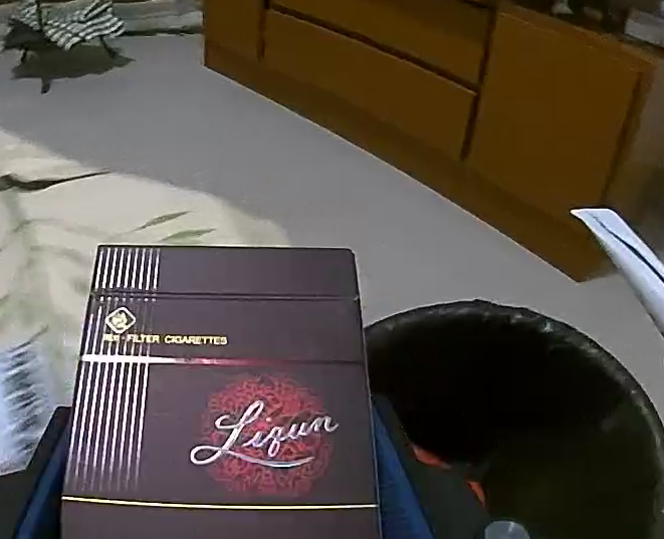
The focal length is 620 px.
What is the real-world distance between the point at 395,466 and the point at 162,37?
2320 millimetres

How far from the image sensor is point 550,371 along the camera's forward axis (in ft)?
1.39

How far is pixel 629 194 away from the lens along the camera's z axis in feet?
4.04

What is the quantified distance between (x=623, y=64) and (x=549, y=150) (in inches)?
9.79

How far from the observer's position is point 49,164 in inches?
13.98

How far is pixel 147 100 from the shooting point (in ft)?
5.64

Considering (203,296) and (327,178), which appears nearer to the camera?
(203,296)

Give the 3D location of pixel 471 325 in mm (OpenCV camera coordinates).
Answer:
(100, 39, 430)

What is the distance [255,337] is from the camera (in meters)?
0.11

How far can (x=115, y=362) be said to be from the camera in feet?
0.35

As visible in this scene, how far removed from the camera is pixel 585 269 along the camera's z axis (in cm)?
125.0

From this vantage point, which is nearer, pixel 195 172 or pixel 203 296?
pixel 203 296

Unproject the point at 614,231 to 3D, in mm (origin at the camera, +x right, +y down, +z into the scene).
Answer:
(94, -12, 189)

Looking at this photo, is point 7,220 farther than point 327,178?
No

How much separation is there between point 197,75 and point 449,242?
104.5cm

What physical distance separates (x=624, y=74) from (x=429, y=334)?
0.83 m

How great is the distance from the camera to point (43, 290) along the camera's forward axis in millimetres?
247

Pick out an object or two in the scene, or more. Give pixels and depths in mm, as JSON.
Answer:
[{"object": "dark maroon cardboard cigarette pack", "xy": [221, 476], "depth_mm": 96}, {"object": "round black waste bin", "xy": [593, 395], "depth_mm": 401}]
